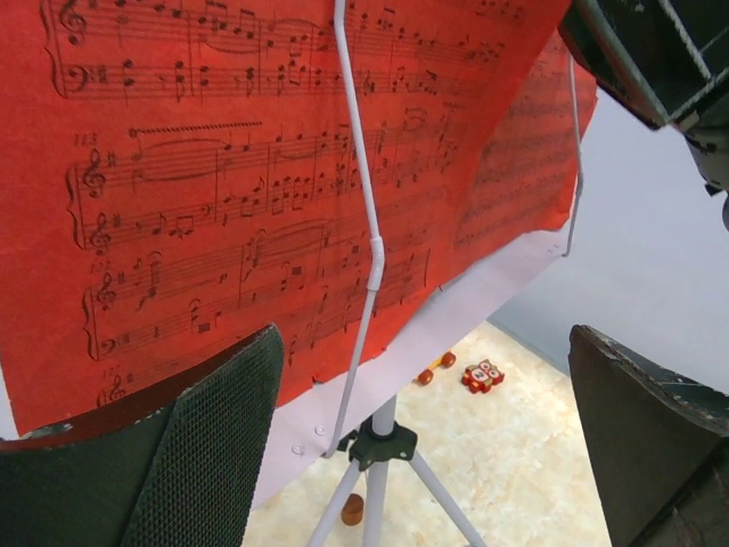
If a portrait-mode effect kept the foreground crisp and blurred the background, which of the red page at pixel (x=157, y=170) or the silver leg at pixel (x=345, y=487) would end up sharper? Format: JSON
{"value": "the red page"}
To bring the camera into contact with one of the red page at pixel (x=157, y=170) or the silver leg at pixel (x=345, y=487), which needs more travel? Format: JSON
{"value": "the silver leg"}
If this photo were printed on thin paper and viewed from the printed side, on which side would the red page at pixel (x=157, y=170) be: right or left? Format: JSON
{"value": "left"}
